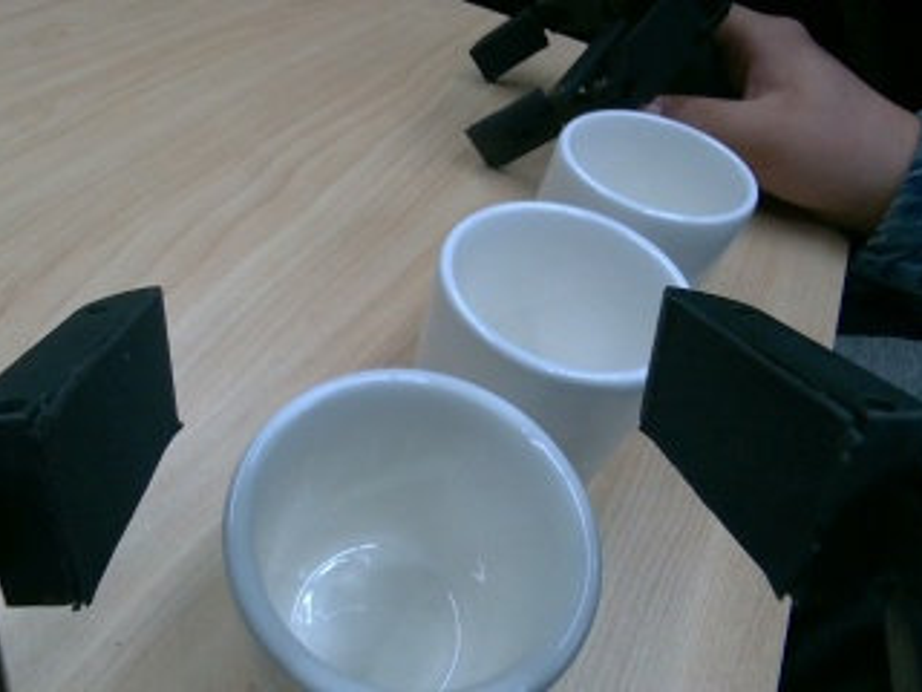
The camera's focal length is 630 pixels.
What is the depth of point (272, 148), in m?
0.30
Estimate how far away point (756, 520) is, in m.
0.08
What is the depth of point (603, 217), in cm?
16.8
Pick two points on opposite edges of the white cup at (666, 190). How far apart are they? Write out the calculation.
Actual size: about 6.1 cm
Edge pixels: (562, 132), (738, 230)
Apparent size = sqrt((738 - 562)^2 + (230 - 132)^2) = 201 px
